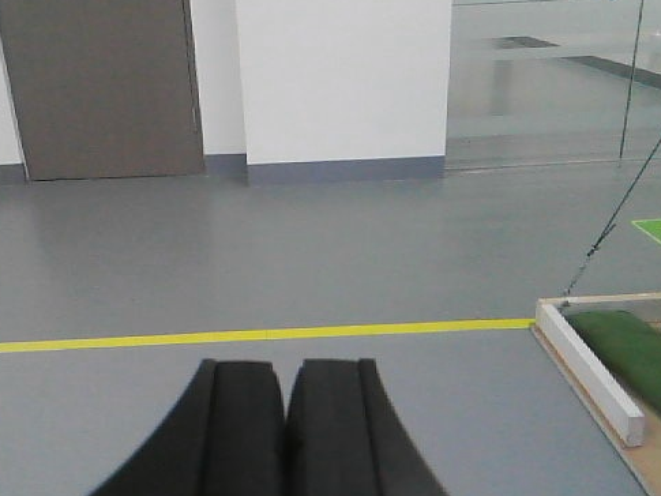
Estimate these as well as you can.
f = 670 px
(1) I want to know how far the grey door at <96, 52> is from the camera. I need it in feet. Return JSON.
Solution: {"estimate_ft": 10.5}
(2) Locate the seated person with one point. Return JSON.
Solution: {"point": null}
